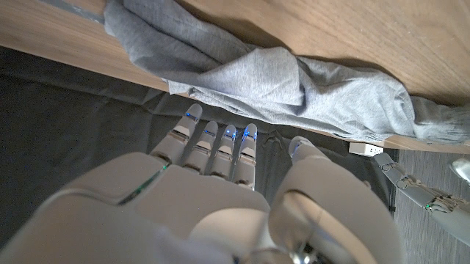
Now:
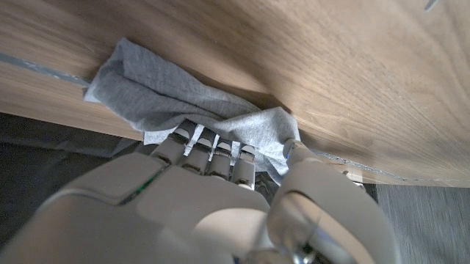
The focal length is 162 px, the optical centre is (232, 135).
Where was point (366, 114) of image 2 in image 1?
[375, 56]
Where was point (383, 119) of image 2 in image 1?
[394, 62]
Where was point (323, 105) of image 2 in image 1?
[331, 45]
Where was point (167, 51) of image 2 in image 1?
out of view
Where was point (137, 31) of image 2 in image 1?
out of view
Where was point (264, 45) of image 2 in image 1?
out of view
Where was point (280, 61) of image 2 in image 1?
out of view
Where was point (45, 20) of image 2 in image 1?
out of view
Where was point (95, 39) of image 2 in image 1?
out of view
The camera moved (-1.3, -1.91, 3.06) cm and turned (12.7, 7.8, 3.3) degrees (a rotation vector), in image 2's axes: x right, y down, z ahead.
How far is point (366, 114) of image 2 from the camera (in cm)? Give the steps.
Match in image 1: (375, 56)
Lens distortion: small, but non-square pixels can throw off triangulation
Depth ≈ 13.8 cm
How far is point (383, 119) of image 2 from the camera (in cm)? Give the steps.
Match in image 1: (394, 62)
Lens distortion: small, but non-square pixels can throw off triangulation
Depth ≈ 14.4 cm
